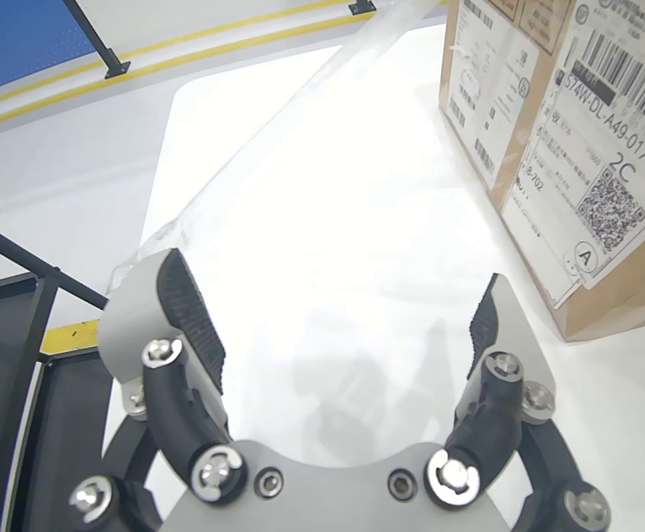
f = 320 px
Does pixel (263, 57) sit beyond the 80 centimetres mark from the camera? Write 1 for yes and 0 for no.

1

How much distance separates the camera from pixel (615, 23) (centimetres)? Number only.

9.8

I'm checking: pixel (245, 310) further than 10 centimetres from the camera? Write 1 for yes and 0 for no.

1

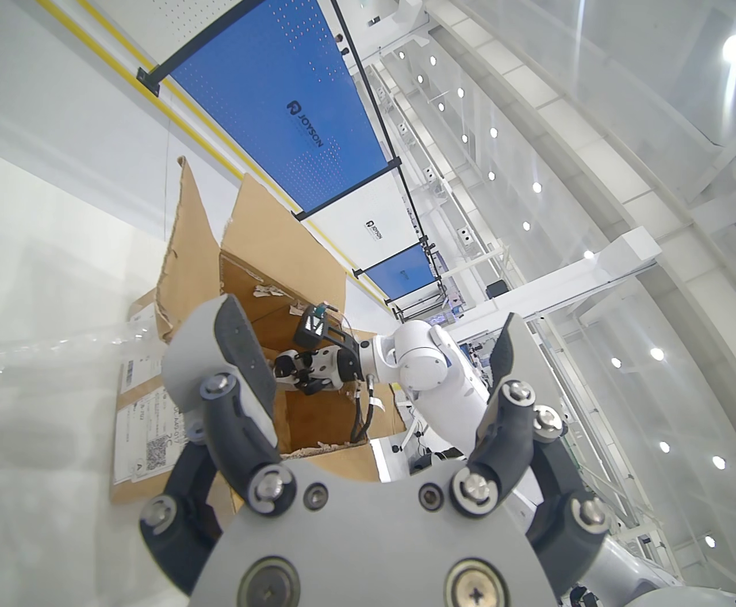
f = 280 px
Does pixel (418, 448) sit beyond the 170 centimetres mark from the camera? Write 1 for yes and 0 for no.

1

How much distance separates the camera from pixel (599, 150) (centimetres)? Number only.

589.0

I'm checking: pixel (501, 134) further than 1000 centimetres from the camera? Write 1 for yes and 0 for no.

0

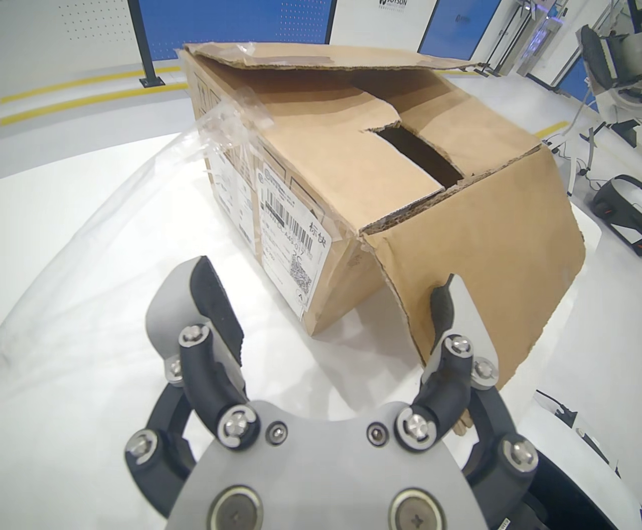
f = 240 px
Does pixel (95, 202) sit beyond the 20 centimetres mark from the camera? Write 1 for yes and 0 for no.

1

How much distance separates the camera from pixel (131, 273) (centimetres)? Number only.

24.8

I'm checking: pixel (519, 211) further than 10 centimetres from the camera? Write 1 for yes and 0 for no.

1

